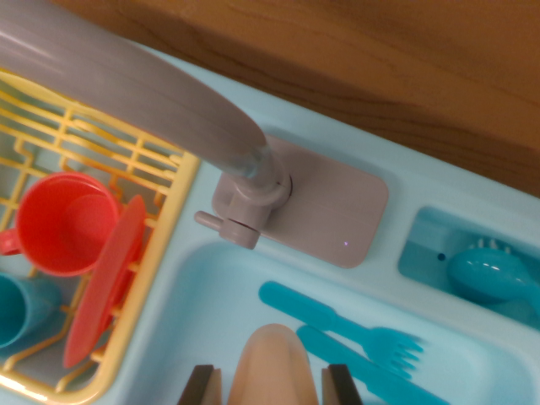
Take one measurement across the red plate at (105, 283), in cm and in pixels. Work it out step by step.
Physical size: about 9.0 cm
Edges: (71, 366), (143, 203)
Apparent size = sqrt((143 - 71)^2 + (366 - 203)^2) = 178 px
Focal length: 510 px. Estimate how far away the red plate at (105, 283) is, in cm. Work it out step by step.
Depth = focal length * physical size / apparent size = 510 * 9.0 / 178 = 25.8 cm
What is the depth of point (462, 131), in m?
0.378
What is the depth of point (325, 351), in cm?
32.9
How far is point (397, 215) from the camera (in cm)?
27.4
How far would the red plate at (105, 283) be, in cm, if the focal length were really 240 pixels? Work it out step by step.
Depth = focal length * physical size / apparent size = 240 * 9.0 / 178 = 12.1 cm
